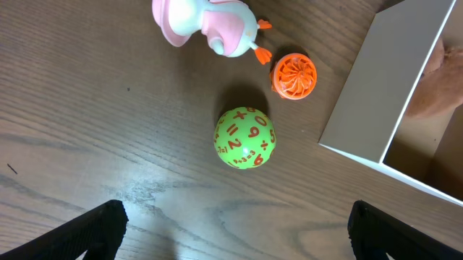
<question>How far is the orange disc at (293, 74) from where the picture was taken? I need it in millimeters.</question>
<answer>The depth is 262 mm.</answer>
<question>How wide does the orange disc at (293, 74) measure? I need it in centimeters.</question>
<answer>Probably around 5.0 cm.</answer>
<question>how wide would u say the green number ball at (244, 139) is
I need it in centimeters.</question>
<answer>6.1 cm wide.</answer>
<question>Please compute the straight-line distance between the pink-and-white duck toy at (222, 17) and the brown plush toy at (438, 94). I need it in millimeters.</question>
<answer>232 mm</answer>
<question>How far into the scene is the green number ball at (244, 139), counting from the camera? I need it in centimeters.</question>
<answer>I'd say 22.1 cm.</answer>
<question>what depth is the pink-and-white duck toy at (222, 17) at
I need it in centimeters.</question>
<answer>The camera is 21.9 cm from the pink-and-white duck toy at (222, 17).</answer>
